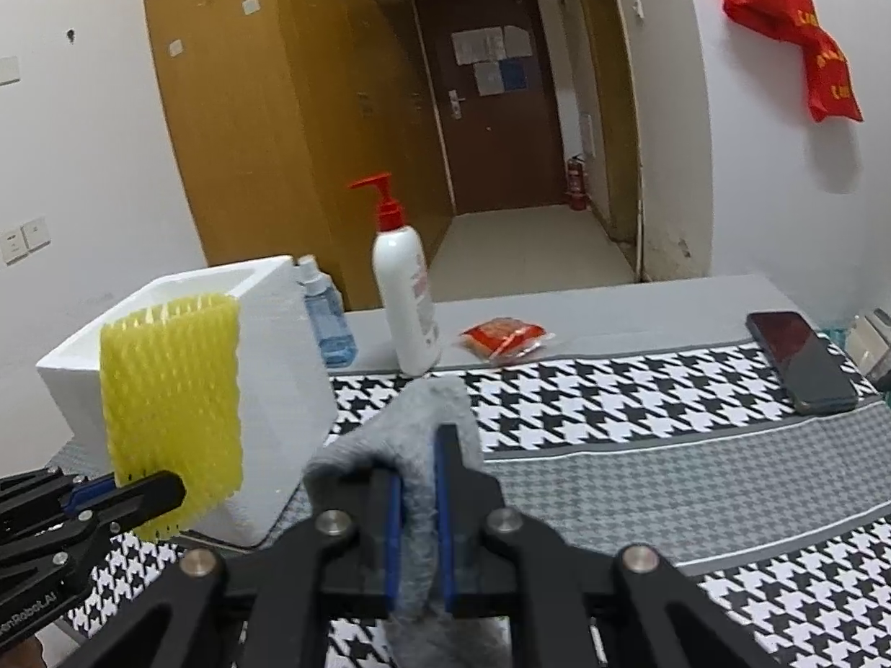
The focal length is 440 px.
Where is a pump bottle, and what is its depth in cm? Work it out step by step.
Position in the image: (405, 300)
Opposite edges: (376, 281), (427, 268)
Apparent size = √((427 - 376)² + (281 - 268)²) = 53 px
True size ≈ 5.2 cm
Distance = focal length × true size / apparent size = 440 × 5.2 / 53 = 43.2 cm
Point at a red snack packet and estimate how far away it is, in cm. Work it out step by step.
Position in the image: (504, 336)
Opposite edges: (472, 351), (541, 326)
Apparent size = √((541 - 472)² + (351 - 326)²) = 73 px
True size ≈ 7.6 cm
Distance = focal length × true size / apparent size = 440 × 7.6 / 73 = 45.8 cm
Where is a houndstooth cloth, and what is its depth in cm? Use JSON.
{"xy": [667, 450], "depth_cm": 28.3}
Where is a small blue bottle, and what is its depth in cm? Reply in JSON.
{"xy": [325, 322], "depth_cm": 48.1}
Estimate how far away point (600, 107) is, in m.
2.348
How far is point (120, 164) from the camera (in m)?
1.205
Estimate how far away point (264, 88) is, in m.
1.289
